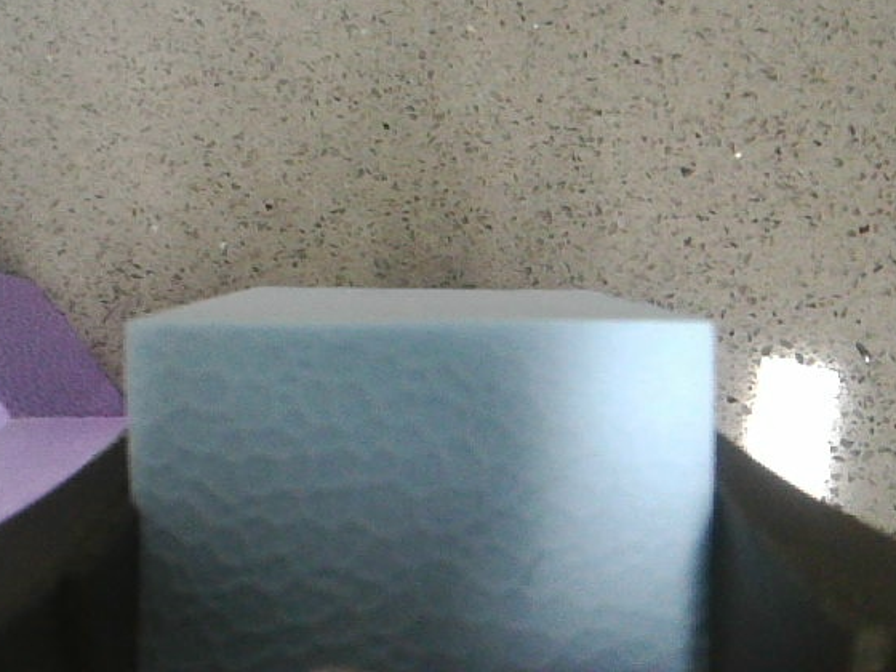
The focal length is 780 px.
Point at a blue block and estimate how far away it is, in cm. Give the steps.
Location: (388, 480)
Edge pixels: (133, 480), (712, 480)
Apparent span = 712 − 133 = 579 px
Actual span ≈ 6.0 cm
Distance = focal length × actual span / apparent span = 780 × 6.0 / 579 = 8.1 cm
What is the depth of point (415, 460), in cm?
8.0
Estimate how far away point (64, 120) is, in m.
0.274
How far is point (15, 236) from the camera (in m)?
0.267
